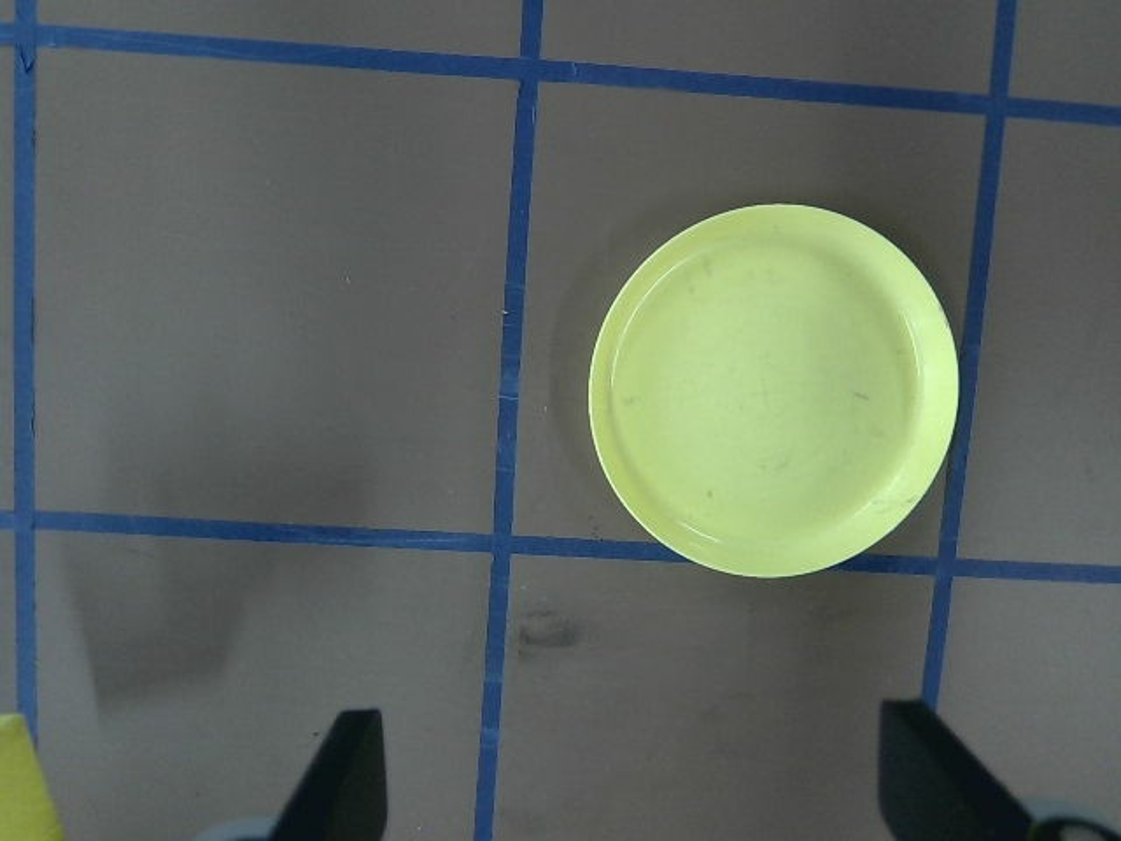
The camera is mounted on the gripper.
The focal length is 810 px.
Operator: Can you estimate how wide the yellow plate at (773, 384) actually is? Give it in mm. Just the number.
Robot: 186
